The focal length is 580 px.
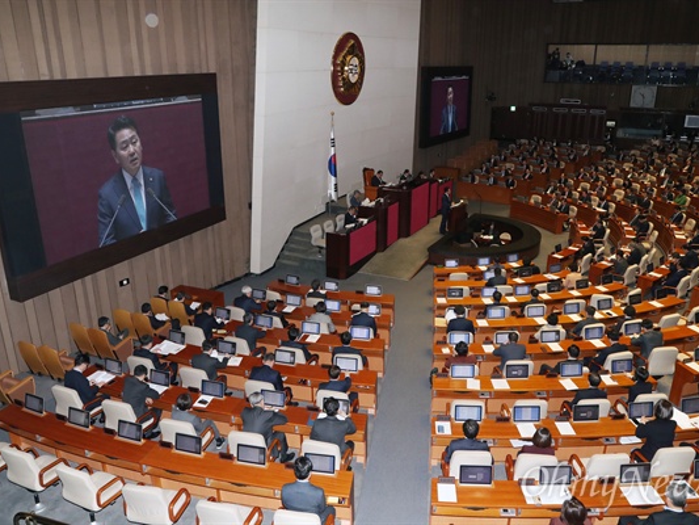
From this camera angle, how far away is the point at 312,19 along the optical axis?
1681cm

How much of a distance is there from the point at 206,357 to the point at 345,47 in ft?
41.8

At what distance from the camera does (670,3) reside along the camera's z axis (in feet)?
95.4

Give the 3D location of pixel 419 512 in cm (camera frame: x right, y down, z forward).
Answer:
(89, 319, 747)

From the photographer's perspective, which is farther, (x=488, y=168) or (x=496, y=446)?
(x=488, y=168)

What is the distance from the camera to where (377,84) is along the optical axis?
2120 centimetres

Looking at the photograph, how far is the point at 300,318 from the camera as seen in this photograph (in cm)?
1223

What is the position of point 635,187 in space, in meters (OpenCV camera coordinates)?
(10.42, -2.75, 21.30)

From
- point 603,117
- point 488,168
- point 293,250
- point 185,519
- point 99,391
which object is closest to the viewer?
point 185,519

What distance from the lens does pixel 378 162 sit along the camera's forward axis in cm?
2234

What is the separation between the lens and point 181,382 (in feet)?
32.1

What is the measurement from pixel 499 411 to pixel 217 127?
9.46m

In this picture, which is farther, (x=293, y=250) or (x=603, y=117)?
(x=603, y=117)

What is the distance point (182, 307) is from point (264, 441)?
5601mm

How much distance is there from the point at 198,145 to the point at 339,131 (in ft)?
21.7

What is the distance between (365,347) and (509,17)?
27.6 meters

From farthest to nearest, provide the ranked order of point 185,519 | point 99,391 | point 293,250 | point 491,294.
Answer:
point 293,250 → point 491,294 → point 99,391 → point 185,519

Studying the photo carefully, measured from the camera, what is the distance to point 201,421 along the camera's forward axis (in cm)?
834

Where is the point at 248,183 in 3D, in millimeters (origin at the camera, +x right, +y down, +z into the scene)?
(-2748, -2158, 15917)

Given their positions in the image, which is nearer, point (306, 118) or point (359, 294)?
point (359, 294)

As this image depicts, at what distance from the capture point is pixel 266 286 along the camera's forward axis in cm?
1536

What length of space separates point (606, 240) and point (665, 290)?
19.8ft

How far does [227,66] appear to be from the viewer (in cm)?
1450
